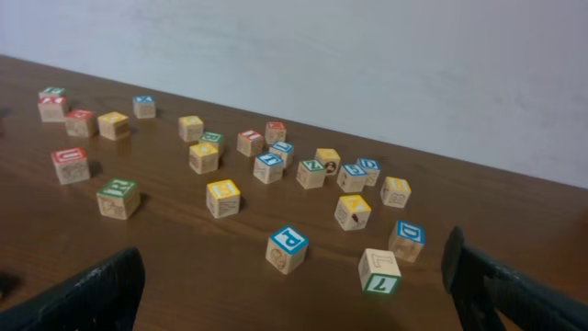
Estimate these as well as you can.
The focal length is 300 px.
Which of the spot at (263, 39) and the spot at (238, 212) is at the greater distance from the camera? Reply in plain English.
Farther: the spot at (263, 39)
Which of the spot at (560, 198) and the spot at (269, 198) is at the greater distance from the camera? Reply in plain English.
Farther: the spot at (560, 198)
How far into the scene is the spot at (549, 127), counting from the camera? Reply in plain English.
Approximately 56.5cm.
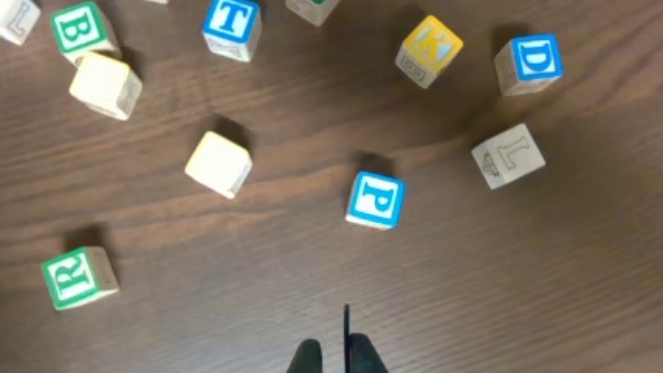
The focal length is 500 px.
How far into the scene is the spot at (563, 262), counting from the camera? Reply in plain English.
Approximately 34.8cm.
